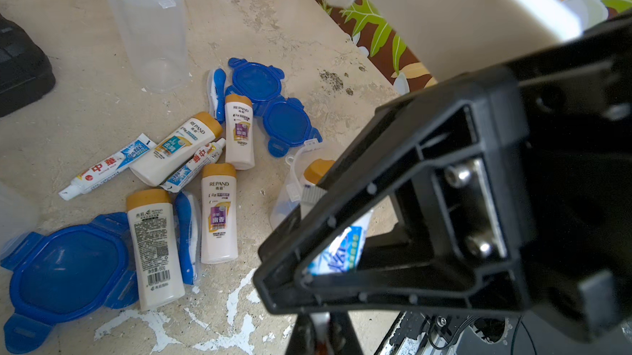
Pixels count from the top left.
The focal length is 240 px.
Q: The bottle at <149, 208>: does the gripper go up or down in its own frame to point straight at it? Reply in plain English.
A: For pointing at the bottle at <149, 208>, the required vertical shift in the end effector's frame is down.
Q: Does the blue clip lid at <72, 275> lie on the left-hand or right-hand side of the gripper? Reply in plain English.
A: Aligning the TCP with the blue clip lid at <72, 275> requires a shift to the left.
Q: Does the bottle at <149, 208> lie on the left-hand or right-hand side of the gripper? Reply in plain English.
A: Aligning the TCP with the bottle at <149, 208> requires a shift to the left.
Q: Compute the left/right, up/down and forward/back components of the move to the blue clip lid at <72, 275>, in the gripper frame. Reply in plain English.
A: The hand-frame displacement from the fingertips to the blue clip lid at <72, 275> is 9.5 inches to the left, 3.8 inches down and 4.2 inches forward.
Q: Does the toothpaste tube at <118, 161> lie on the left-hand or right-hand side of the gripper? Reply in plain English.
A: Aligning the TCP with the toothpaste tube at <118, 161> requires a shift to the left.
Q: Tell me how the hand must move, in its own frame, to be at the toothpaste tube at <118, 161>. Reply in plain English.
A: In gripper coordinates, the offset from the fingertips to the toothpaste tube at <118, 161> is 9.6 inches to the left, 1.0 inches down and 8.1 inches forward.
